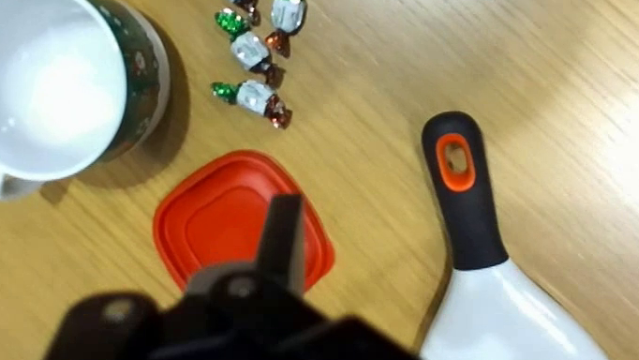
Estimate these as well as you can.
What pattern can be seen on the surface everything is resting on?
Wood grain
Work out how far the surface at [427, 333] is from the camera's viewpoint. A rough figure will do.
481 mm.
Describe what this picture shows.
A dark gripper hovers over a table holding a mug, some wrapped candies, a red square lid-like item and a white tool with a black handle.
The point at pixel [473, 221] — depth? A rough figure will do.
434 mm.
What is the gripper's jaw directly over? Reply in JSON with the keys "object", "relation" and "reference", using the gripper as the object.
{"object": "gripper", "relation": "over", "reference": "red square lid-like item"}
camera to the surface at [392, 271] distance pls
A rough figure will do.
479 mm.
distance camera the surface at [550, 11]
A rough figure will do.
422 mm.
